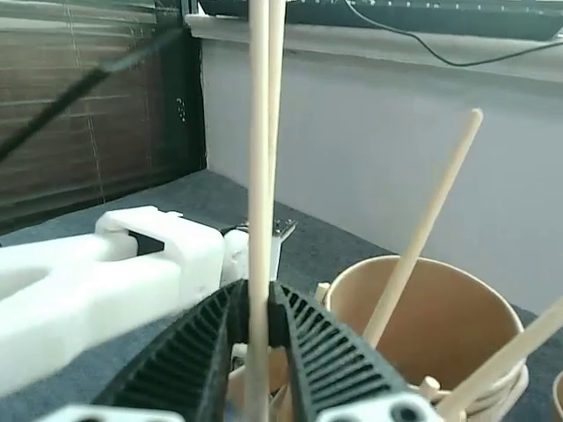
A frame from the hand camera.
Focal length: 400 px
Seen from the camera, the surface at (95, 63) lies at a depth of 23in.
The estimated distance from the surface at (85, 399) to the surface at (477, 162) is 18in.
Looking through the camera, the surface at (477, 162) is about 18in away.
The distance from the camera to the surface at (490, 48) is 15in.
Ranking the surface at (323, 244) and the surface at (85, 399) by depth, the farther comes out as the surface at (323, 244).
